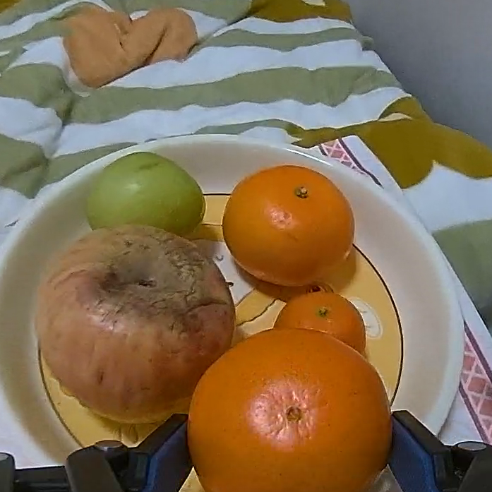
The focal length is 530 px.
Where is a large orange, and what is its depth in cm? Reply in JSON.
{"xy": [289, 427], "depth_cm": 12.3}
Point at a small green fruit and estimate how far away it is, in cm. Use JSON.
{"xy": [146, 194], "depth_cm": 21.4}
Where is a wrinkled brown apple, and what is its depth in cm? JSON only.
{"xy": [135, 322], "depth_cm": 15.6}
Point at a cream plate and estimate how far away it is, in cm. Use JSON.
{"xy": [435, 307], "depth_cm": 22.7}
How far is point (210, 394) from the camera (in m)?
0.13
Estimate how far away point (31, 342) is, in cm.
20.4
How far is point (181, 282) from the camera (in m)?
0.17
